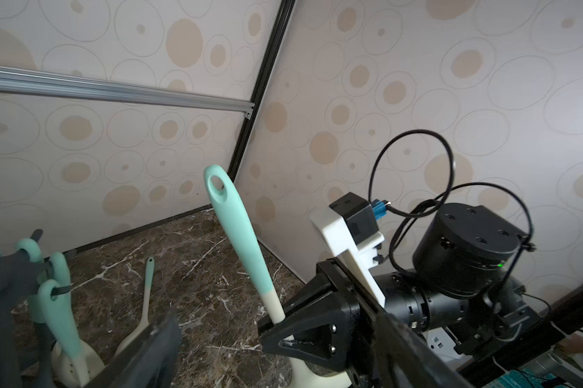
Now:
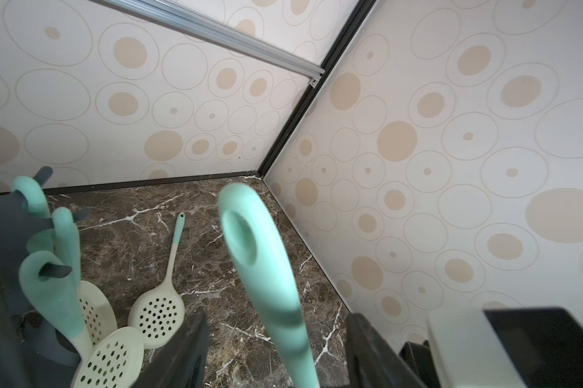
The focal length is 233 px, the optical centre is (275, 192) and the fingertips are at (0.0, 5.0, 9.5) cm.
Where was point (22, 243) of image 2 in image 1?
[33, 278]
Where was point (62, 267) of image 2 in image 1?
[64, 287]
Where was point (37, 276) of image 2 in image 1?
[50, 296]
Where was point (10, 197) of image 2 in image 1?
[16, 255]
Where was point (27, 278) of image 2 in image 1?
[43, 298]
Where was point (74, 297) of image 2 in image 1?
[72, 319]
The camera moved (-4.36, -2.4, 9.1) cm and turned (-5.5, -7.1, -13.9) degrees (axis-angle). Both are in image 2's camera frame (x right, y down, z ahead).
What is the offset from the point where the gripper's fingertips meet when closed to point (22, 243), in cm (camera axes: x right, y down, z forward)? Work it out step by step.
Same point in image 1: (33, 278)
Lens distortion: small
Without the rotation = (33, 278) rotated by (5.5, 7.1, 13.9) degrees = (81, 197)
Disparity in x = 81 - 22 = 59 px
Pixels from centre = 81 - 275 = -194 px
Depth = (focal length · move right - pixels from centre · move ahead) / disparity = (233 · (-4.36) - (-194) · 9.1) / 59 = (-1015.88 - (-1765.4)) / 59 = 749.52 / 59 = 12.7 cm
Right of the camera ≈ -13.9 cm
Down from the camera ≈ 2.6 cm
From the fingertips = (right, down, depth) - fingertips = (-13.9, 2.6, 12.7) - (0.0, 5.0, 9.5) = (-13.9, -2.4, 3.2) cm
Between the fingers? no
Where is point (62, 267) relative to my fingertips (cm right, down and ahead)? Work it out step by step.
Same point in image 1: (64, 287)
Lens distortion: small
Without the rotation = (64, 287) rotated by (5.5, 7.1, 13.9) degrees = (104, 211)
Disparity in y = 211 - 267 = -56 px
Pixels from centre = 211 - 192 = 19 px
Depth = (focal length · move down - pixels from centre · move ahead) / disparity = (233 · (-2.4) - 19 · 9.1) / (-56) = (-559.2 - 172.9) / (-56) = -732.1 / (-56) = 13.1 cm
Right of the camera ≈ -12.0 cm
Down from the camera ≈ 4.0 cm
From the fingertips = (right, down, depth) - fingertips = (-12.0, 4.0, 13.1) - (0.0, 5.0, 9.5) = (-12.0, -1.0, 3.6) cm
Between the fingers? no
